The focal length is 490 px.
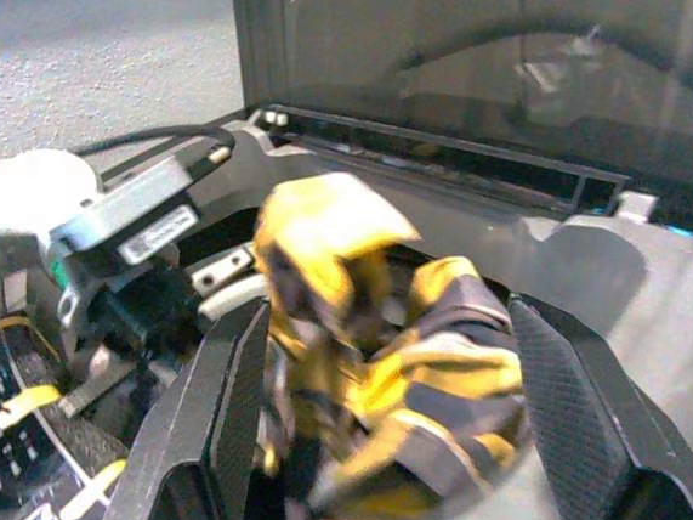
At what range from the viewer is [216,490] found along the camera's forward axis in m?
0.069

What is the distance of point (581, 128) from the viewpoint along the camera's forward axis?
12.29 inches

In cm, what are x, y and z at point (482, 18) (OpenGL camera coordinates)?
(9.2, 16.4, -33.0)

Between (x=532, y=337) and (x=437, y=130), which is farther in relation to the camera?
(x=437, y=130)

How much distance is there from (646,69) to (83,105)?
1.782 ft

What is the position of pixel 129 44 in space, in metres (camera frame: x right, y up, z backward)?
(-0.252, 0.250, -0.557)

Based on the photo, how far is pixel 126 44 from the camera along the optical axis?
556 mm

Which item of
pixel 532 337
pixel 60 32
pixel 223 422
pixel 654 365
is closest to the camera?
pixel 223 422

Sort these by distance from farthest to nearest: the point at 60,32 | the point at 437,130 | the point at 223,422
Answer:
the point at 60,32 > the point at 437,130 > the point at 223,422

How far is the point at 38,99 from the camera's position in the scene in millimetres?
513

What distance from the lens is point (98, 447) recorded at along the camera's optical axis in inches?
7.58

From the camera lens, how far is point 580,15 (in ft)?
0.937

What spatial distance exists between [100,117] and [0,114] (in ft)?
0.320

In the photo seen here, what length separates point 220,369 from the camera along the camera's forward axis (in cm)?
8.1

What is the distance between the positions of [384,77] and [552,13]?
0.149m

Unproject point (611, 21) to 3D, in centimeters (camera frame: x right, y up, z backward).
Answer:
(14.9, 13.5, -27.6)

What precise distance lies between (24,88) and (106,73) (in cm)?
8.5

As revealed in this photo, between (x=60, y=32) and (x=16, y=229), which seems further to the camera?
(x=60, y=32)

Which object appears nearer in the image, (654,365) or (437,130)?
(654,365)

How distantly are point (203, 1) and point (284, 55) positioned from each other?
0.681 ft

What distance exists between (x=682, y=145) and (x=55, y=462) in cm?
33.8

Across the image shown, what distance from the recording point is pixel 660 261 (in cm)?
23.2

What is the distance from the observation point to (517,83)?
0.333 m
